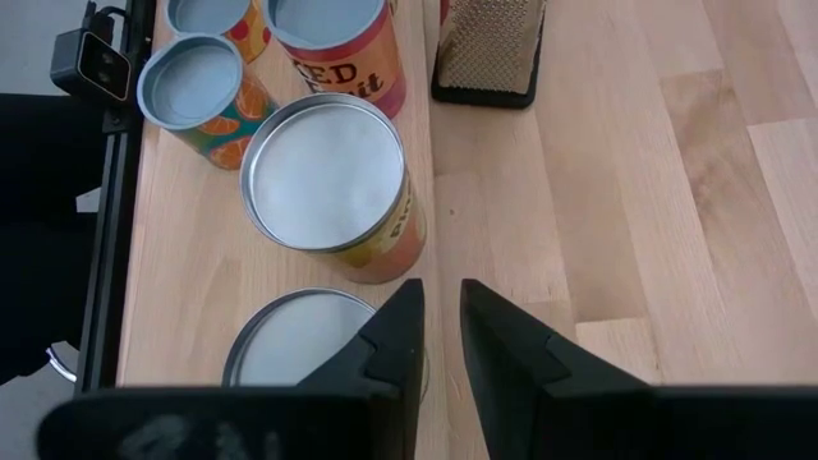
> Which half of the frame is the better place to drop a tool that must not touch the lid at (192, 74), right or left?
right
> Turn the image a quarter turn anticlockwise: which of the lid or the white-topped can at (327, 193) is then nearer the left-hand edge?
the lid
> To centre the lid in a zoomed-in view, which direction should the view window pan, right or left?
left
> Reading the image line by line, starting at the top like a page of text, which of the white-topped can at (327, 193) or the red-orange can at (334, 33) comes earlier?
the red-orange can
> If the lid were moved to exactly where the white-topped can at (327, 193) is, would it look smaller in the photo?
no
